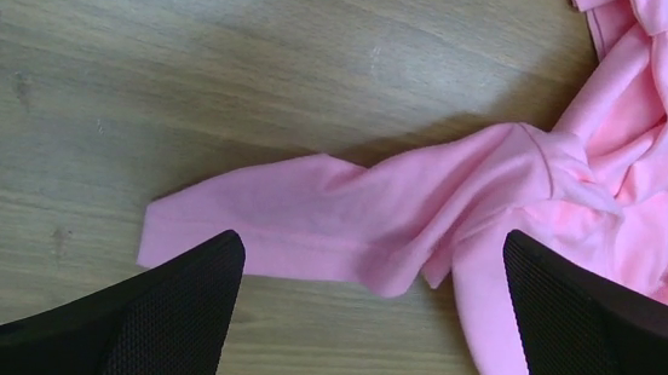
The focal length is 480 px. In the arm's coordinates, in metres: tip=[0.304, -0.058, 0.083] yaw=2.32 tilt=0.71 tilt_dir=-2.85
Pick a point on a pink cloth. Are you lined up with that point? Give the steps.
Pink cloth: at (657, 156)
Going straight down, the gripper lands at: (325, 191)
Offset right in the image ≈ 0.156 m
Offset up in the image ≈ 0.011 m
Image right, in the arm's axes = (cos(yaw), sin(yaw)) = (cos(2.32), sin(2.32)) = (-0.681, 0.732)
Image up, in the arm's axes = (-sin(yaw), cos(yaw)) = (-0.732, -0.681)
Move = offset right · image right + offset up · image up = 0.156 · (-0.681, 0.732) + 0.011 · (-0.732, -0.681) = (-0.114, 0.107) m
Target = tip + move = (0.304, -0.058) + (-0.114, 0.107) = (0.190, 0.049) m
Distance to move = √((-0.114)² + 0.107²) = 0.156 m
Lined up (within 0.02 m)? 0.156 ≥ 0.02, so no
